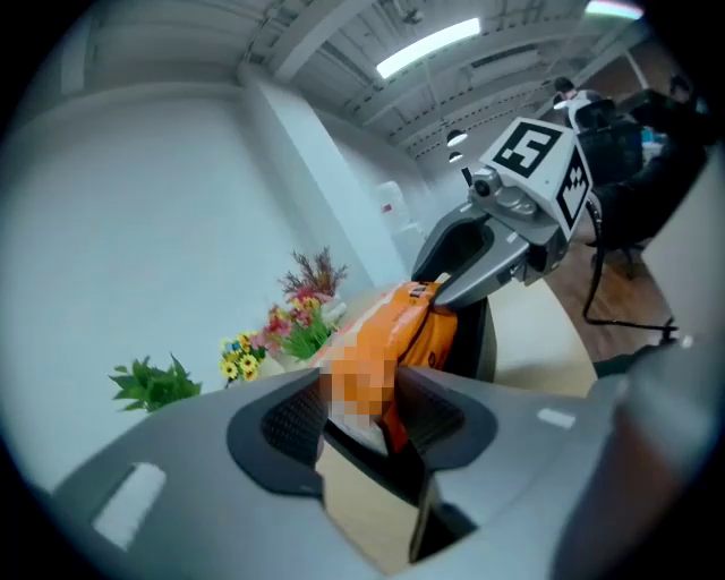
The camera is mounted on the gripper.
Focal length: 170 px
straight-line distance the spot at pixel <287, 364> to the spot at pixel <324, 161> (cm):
127.7
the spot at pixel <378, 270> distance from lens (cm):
123.2
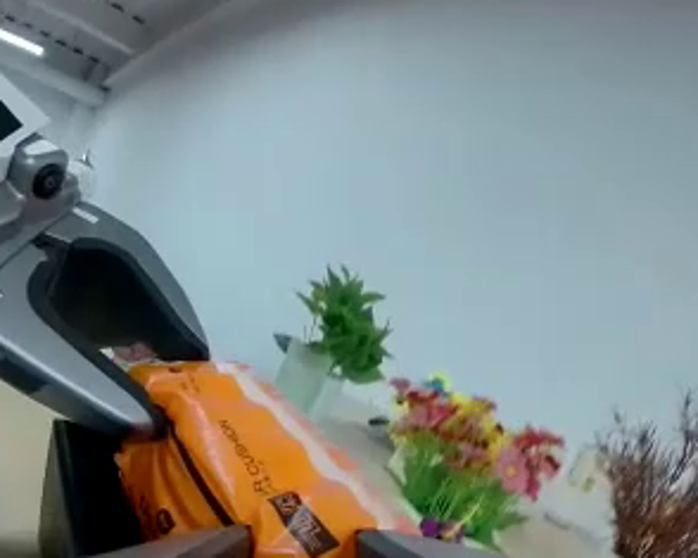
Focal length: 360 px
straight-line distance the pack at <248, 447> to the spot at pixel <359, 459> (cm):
48.2
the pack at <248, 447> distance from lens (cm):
11.8
